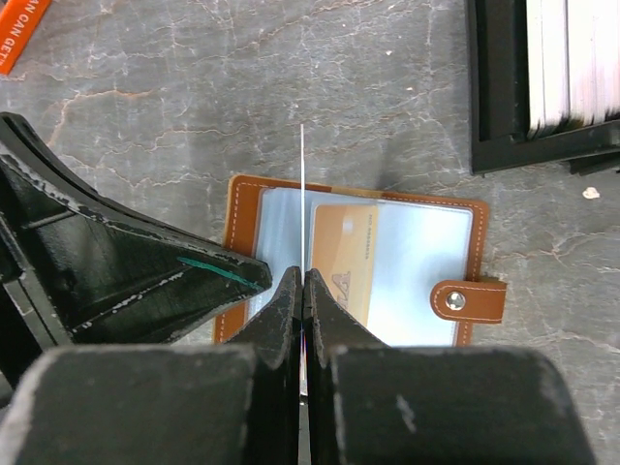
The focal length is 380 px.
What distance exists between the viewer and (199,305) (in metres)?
0.162

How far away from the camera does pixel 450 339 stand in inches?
8.43

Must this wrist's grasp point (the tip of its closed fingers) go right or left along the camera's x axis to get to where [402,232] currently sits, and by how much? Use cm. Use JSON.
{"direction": "right", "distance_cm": 5.5}

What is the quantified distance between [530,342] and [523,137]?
0.374 feet

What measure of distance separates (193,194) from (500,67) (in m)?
0.198

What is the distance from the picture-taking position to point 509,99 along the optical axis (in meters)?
0.171

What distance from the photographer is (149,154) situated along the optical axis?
27.3 cm

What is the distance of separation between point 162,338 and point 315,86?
17.2 centimetres

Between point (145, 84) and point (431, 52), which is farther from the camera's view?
point (145, 84)

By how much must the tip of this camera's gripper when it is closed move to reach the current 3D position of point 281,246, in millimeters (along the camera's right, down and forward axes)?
(-10, -12, 19)

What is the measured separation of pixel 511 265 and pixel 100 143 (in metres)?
0.294

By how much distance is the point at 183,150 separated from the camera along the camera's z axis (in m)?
0.265

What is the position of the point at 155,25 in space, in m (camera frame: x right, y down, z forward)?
(-0.110, -0.150, 0.271)

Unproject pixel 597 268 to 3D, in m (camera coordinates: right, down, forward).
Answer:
(0.153, 0.018, 0.198)

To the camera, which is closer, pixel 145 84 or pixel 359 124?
pixel 359 124

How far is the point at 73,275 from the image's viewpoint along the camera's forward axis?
0.139m

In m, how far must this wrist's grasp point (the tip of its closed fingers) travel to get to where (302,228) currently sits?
0.021

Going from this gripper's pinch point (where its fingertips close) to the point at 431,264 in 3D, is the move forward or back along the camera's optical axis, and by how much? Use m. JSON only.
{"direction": "forward", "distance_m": 0.063}

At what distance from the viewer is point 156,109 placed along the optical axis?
10.69 inches

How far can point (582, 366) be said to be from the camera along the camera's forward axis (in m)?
0.201

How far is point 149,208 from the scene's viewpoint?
273 millimetres

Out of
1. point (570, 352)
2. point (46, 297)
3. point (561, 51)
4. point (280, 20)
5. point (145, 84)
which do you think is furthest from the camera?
point (145, 84)

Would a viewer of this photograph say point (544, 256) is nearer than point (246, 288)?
No

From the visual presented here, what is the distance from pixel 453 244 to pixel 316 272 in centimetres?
10.6

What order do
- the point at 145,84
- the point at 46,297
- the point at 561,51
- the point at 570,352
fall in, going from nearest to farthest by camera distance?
the point at 46,297 → the point at 561,51 → the point at 570,352 → the point at 145,84

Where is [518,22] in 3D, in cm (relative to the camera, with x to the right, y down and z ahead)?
(9.3, -9.3, 16.6)

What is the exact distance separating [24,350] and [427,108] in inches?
8.75
